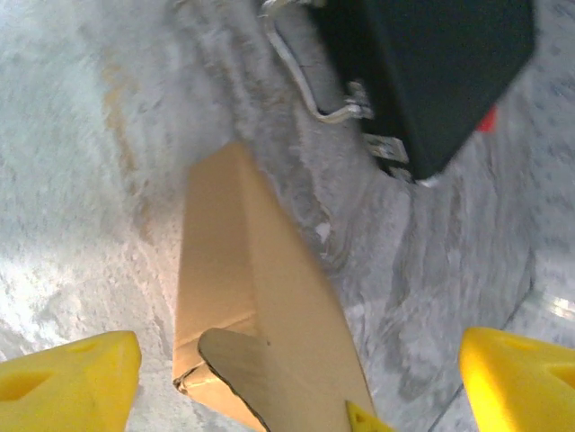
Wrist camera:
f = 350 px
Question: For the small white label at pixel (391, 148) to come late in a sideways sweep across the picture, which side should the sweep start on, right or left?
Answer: left

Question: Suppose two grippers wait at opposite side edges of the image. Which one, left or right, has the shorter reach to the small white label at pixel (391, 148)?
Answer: right

